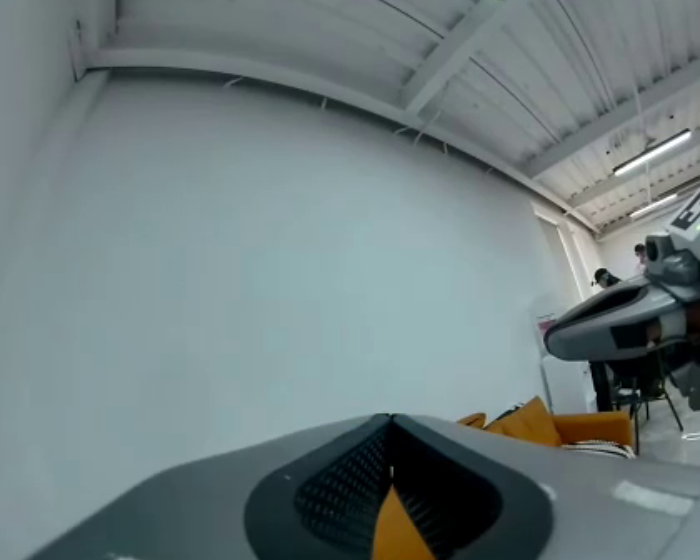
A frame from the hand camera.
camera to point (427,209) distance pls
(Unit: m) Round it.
1.55 metres
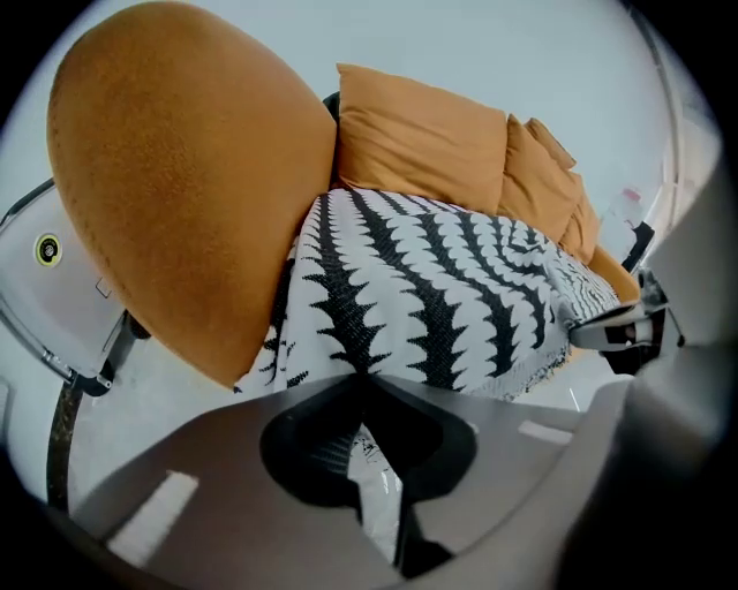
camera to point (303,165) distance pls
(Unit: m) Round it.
0.17 metres
